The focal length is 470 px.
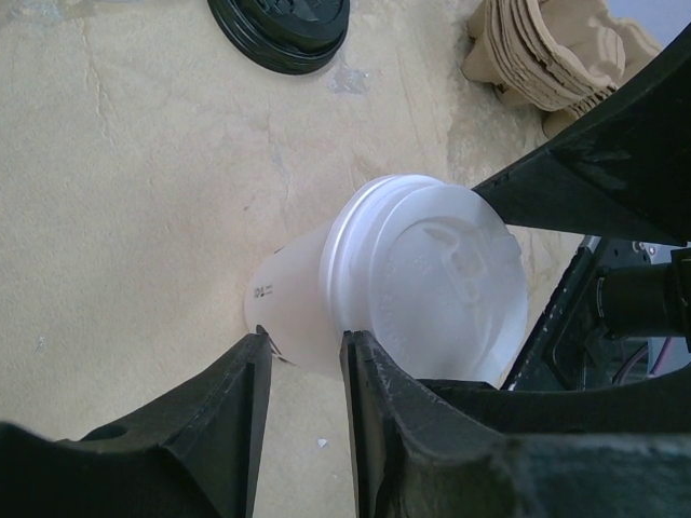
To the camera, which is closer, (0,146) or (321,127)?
(0,146)

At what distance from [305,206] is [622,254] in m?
0.352

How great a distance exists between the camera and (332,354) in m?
0.168

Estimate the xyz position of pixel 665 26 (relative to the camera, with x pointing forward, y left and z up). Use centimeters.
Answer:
(51.7, -35.2, 25.5)

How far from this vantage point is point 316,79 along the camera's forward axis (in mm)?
295

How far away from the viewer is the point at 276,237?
0.869ft

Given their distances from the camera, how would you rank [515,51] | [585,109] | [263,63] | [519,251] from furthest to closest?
[585,109]
[515,51]
[263,63]
[519,251]

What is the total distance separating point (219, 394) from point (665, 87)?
0.132 metres

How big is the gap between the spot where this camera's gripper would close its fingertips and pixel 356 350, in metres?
0.026

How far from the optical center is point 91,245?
21.0 centimetres

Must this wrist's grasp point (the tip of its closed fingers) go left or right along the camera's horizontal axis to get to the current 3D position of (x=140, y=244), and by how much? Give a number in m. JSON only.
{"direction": "left", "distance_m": 0.088}

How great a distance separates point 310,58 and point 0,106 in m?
0.160

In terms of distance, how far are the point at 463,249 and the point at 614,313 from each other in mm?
305

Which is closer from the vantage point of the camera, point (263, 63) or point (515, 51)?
point (263, 63)

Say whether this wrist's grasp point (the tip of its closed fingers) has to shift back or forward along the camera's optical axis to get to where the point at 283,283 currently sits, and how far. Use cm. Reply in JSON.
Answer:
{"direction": "forward", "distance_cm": 5.5}

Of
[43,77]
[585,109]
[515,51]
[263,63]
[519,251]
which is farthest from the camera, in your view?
[585,109]

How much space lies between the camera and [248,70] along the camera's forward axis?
0.880ft

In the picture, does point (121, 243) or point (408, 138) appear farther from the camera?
point (408, 138)

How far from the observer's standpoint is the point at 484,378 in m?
0.173

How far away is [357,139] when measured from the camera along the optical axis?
307 millimetres

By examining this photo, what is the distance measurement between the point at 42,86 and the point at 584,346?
43.0cm

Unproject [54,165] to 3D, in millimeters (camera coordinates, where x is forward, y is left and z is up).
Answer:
(206, 132, 42)

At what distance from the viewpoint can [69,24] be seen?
217 mm

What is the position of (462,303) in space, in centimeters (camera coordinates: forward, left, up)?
(17.3, -4.3, -1.7)

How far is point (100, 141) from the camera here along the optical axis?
21.8 cm

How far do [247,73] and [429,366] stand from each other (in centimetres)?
19.8

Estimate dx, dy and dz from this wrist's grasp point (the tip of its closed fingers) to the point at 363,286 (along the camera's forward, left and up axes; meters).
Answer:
(0.004, -0.017, 0.017)
